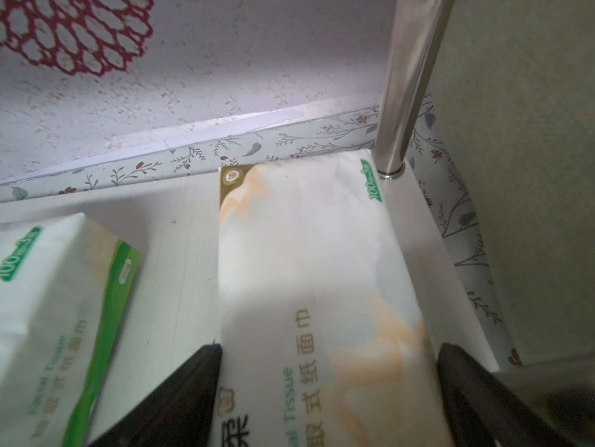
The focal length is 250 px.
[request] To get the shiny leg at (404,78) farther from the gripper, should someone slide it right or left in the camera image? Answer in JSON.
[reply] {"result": "right"}
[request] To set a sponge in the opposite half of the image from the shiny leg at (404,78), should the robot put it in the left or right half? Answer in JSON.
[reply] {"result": "left"}
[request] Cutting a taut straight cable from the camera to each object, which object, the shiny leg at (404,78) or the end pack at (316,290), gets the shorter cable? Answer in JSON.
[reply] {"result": "the end pack"}
